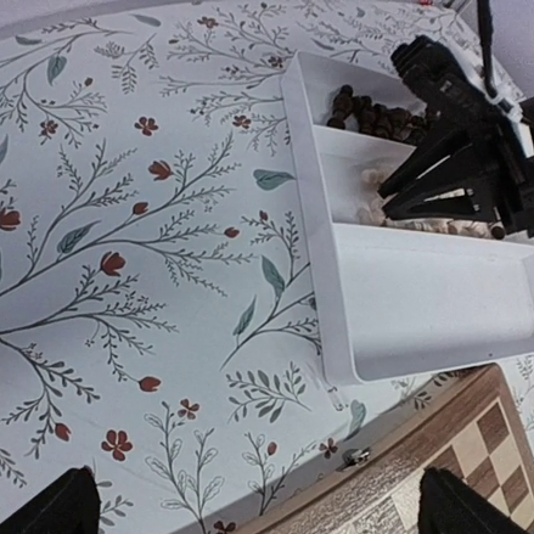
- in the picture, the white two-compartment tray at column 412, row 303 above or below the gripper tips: above
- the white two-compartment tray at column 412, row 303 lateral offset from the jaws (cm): right: 11.9
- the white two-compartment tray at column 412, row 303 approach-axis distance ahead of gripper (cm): 20.6
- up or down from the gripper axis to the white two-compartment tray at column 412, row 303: down
